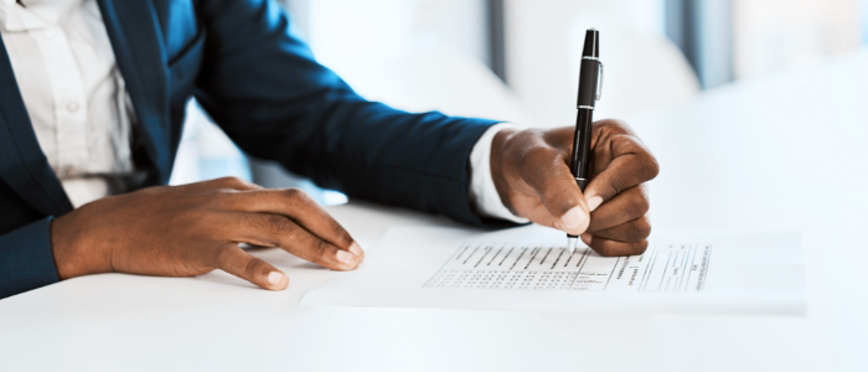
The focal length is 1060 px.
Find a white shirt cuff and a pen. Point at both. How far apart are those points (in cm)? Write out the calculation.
White shirt cuff: pixel (485, 180), depth ≈ 75.2 cm
Pen: pixel (587, 113), depth ≈ 65.7 cm
Gap in the image plane ≈ 7.1 cm
Depth gap = 75.2 - 65.7 = 9.5 cm
Straight-line distance = sqrt(gap in the image plane^2 + depth gap^2) = sqrt(7.1^2 + 9.5^2) = 11.9 cm
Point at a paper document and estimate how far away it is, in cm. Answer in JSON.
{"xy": [577, 274], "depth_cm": 61.8}
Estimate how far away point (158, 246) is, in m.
0.650
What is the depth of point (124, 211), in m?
0.679
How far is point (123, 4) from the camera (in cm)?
80.0
